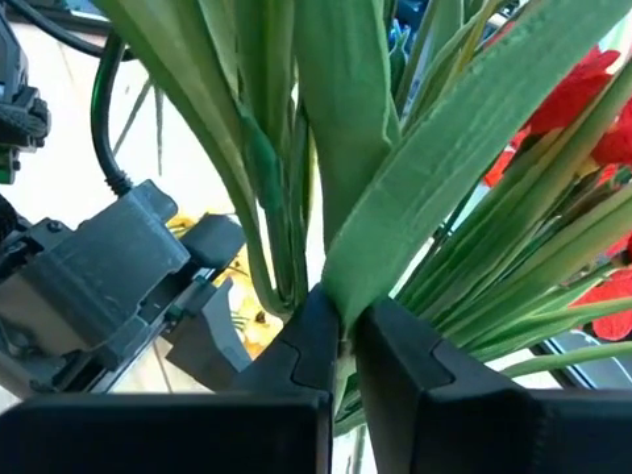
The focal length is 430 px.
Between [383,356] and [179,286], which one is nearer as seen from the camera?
[383,356]

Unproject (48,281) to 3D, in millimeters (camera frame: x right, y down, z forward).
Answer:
(-85, 14, 134)

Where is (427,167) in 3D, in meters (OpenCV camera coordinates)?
(0.022, -0.014, 0.085)

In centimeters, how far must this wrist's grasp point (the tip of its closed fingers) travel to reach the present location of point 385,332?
3.2

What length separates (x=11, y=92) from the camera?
7.80 inches

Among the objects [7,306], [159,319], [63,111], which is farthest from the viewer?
[63,111]

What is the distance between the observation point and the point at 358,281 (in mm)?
95

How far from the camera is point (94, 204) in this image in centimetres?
35.8

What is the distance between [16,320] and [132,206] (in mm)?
57

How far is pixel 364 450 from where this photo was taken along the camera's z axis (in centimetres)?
29.8

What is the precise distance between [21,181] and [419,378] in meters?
0.386

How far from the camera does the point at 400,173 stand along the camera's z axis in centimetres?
8.6

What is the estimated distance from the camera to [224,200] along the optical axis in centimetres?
42.6

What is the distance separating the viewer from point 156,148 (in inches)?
17.05

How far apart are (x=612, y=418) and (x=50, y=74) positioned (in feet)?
1.839

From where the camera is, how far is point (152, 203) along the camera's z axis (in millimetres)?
166

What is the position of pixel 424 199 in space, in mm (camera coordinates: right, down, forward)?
(22, -8, 88)

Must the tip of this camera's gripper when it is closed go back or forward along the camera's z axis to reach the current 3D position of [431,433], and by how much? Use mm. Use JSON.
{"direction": "back", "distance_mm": 53}

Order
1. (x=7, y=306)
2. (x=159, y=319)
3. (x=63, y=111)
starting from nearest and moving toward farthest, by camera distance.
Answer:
1. (x=7, y=306)
2. (x=159, y=319)
3. (x=63, y=111)

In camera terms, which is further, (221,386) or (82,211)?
(82,211)

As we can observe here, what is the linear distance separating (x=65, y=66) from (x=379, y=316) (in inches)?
21.16

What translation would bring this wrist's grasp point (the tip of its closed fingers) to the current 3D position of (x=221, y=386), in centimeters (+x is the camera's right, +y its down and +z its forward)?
(-5.8, 5.9, 11.0)

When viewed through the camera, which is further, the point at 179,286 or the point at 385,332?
the point at 179,286

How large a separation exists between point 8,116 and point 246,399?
0.213 metres

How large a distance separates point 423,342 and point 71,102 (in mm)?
482

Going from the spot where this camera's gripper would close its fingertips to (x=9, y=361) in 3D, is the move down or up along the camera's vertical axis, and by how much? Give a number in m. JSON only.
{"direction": "down", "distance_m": 0.027}

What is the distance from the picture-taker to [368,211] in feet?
0.295
